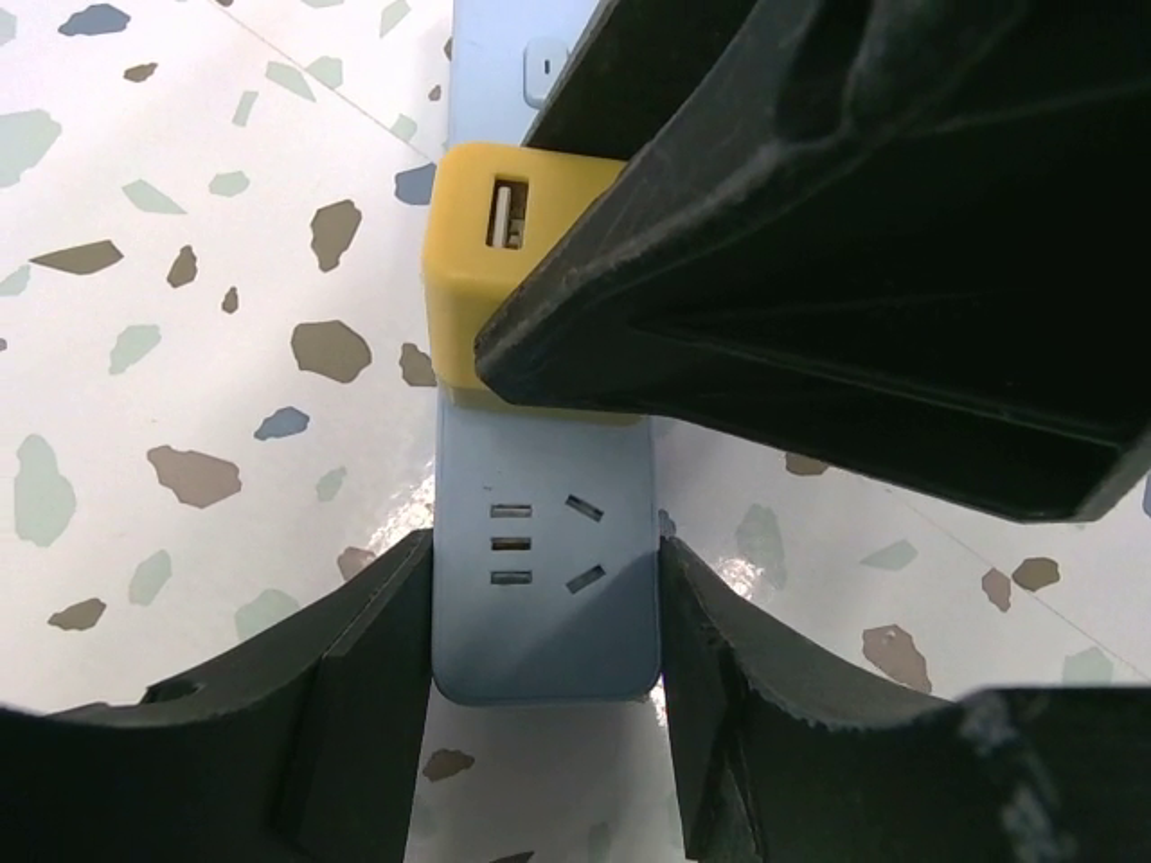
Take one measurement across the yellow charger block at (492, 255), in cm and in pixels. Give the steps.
Real span ≈ 4.1 cm
Edge pixels: (439, 382), (537, 150)
Span in the image = sqrt((537 - 439)^2 + (382 - 150)^2) = 252 px
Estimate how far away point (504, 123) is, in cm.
15.3
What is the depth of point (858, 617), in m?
0.170
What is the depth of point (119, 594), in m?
0.146
